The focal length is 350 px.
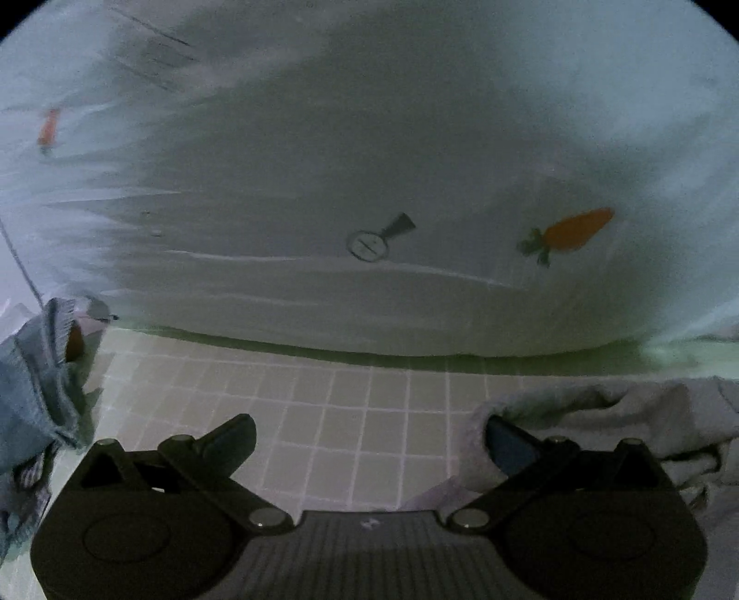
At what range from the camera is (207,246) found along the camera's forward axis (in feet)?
0.882

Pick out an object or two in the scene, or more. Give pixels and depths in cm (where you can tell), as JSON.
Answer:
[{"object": "blue-grey garment", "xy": [42, 383]}, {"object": "grey hoodie", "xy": [614, 416], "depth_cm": 21.2}, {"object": "mat", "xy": [360, 416], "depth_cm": 30.3}, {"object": "pale blue quilt", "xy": [370, 184], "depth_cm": 20.4}]

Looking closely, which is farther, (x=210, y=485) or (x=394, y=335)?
(x=394, y=335)

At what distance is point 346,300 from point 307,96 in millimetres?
172

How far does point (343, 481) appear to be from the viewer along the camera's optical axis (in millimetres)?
255

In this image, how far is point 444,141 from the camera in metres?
0.172

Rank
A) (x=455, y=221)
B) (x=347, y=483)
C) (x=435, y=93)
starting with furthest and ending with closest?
1. (x=347, y=483)
2. (x=455, y=221)
3. (x=435, y=93)

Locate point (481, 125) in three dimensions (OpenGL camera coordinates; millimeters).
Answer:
(63, 117, -160)

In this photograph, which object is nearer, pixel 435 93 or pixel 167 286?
pixel 435 93

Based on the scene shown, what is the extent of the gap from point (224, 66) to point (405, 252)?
179 mm

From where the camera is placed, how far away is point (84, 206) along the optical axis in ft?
0.791

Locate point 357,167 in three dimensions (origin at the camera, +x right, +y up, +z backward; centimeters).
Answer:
(-0.7, 10.3, -19.5)

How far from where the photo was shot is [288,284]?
29.0 cm

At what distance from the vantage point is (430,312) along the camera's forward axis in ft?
0.939

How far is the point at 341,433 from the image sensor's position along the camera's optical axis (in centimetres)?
29.1

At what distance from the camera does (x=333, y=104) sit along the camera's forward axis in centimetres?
16.3

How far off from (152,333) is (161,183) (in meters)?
0.262

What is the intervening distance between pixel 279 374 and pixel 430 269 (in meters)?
0.190
